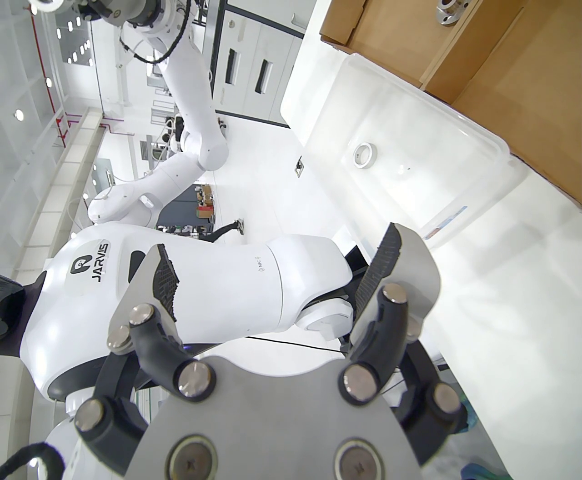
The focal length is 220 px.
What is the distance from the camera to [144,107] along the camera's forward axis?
4927mm

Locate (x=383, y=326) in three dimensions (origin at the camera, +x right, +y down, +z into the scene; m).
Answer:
(0.034, 0.031, 0.070)

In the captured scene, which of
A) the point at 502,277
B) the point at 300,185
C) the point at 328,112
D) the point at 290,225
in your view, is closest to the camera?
the point at 502,277

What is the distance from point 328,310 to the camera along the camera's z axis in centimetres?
48.6

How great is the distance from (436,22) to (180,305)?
610 millimetres

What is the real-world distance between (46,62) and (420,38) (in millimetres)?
6387

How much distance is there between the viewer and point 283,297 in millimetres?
461

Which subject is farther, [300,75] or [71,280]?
[300,75]

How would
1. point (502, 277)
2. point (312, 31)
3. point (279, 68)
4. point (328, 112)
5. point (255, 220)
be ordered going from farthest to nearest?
point (255, 220) > point (279, 68) > point (312, 31) > point (328, 112) > point (502, 277)

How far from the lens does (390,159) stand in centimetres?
38.3

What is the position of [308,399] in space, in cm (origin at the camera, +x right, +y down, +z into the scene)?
(0.8, 4.2, 5.4)

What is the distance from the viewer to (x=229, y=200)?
3.82 m

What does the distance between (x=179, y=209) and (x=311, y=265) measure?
423.5cm

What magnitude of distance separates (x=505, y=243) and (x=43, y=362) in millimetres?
628

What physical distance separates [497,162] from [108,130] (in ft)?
22.57

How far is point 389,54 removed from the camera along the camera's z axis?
369 mm

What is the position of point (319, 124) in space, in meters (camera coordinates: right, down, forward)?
(0.079, -0.210, 0.418)

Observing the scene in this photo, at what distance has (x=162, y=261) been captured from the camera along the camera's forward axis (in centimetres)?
10.7

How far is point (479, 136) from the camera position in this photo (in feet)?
0.64

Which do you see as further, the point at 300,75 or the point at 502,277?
the point at 300,75

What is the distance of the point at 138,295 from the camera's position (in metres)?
0.09

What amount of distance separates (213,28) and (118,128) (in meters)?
5.93

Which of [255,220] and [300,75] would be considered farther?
[255,220]
